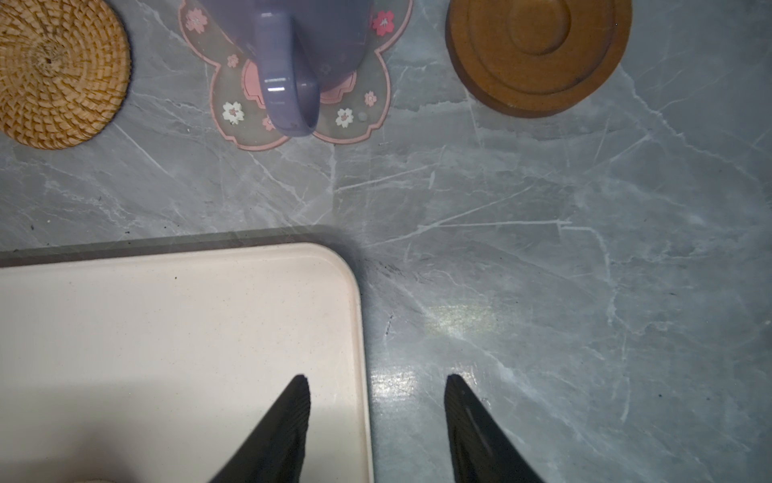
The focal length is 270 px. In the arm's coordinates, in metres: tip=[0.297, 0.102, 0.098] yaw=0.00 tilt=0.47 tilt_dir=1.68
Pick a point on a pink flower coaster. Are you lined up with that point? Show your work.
Pink flower coaster: at (362, 109)
Going straight down, the gripper lands at: (381, 315)
Error right in the image: about -0.011 m
Error up in the image: about 0.127 m
Image right, in the arm's axes = (cos(yaw), sin(yaw)) = (cos(0.00), sin(0.00)) = (1.000, 0.000)
Image up, in the arm's axes = (-sin(yaw), cos(yaw)) = (0.000, 1.000)
Move = error right * image right + error up * image up = -0.011 * (1.000, 0.000) + 0.127 * (0.000, 1.000) = (-0.011, 0.127) m
Target = tip + move = (0.297, 0.102) + (-0.011, 0.127) = (0.286, 0.229) m
Distance to move = sqrt((-0.011)^2 + 0.127^2) = 0.127 m
Lined up (within 0.02 m)? 0.127 >= 0.02, so no
